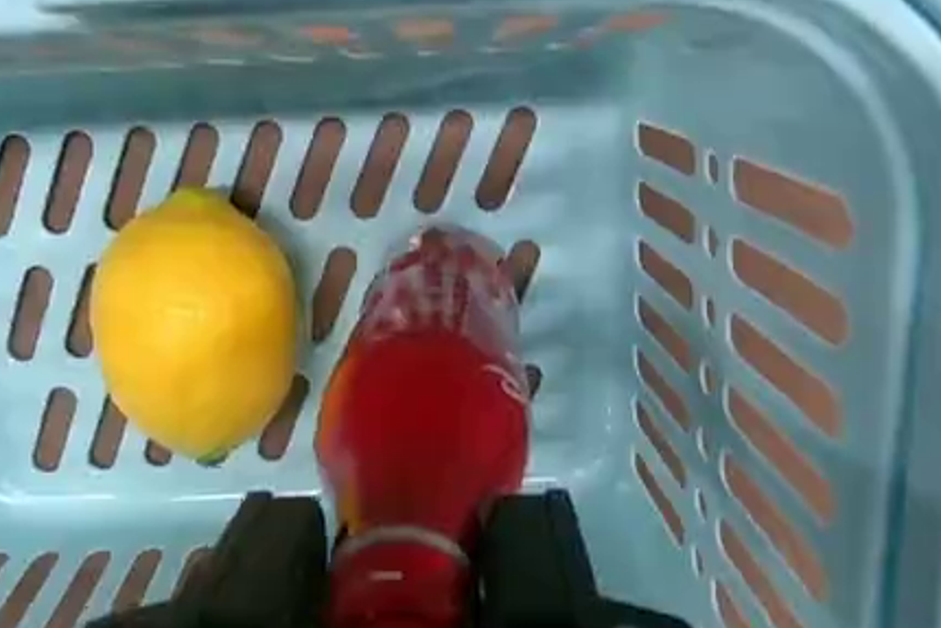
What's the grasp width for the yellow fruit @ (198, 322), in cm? Approx. 7.3 cm.
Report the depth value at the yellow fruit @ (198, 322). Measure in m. Approx. 0.251 m.
